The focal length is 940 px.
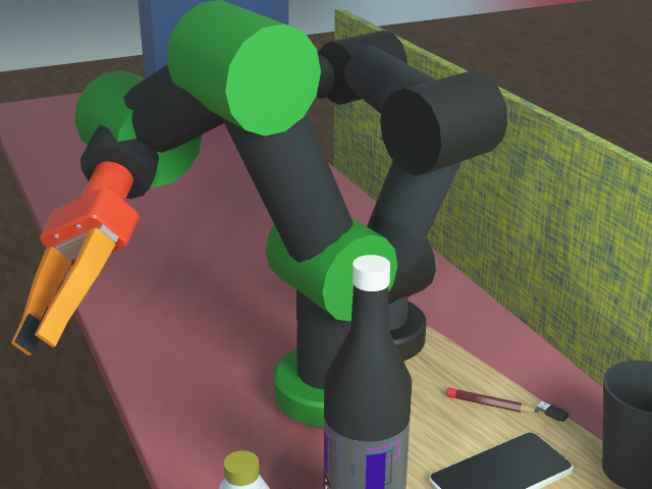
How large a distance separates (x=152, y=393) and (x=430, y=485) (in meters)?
0.348

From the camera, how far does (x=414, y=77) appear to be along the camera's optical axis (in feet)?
3.454

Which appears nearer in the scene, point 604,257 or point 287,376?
point 287,376

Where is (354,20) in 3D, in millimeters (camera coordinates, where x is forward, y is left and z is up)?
(2176, -65, 520)

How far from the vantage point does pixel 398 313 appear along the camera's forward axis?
114.4cm

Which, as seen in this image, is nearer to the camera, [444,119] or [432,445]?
[444,119]

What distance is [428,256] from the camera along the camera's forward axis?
1131 millimetres

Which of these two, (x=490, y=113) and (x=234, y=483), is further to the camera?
(x=490, y=113)

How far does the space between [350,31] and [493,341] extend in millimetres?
1194

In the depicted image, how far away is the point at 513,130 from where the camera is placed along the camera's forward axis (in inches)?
66.40

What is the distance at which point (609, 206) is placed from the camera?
4.891 feet

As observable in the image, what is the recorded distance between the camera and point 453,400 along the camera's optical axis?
3.554 ft

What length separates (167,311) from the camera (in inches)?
49.55

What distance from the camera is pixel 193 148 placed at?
99.4cm

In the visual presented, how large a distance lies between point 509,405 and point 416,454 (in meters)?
0.135

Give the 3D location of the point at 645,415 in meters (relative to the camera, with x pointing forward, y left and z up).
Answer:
(0.894, -0.305, -0.163)

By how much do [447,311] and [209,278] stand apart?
0.342 meters
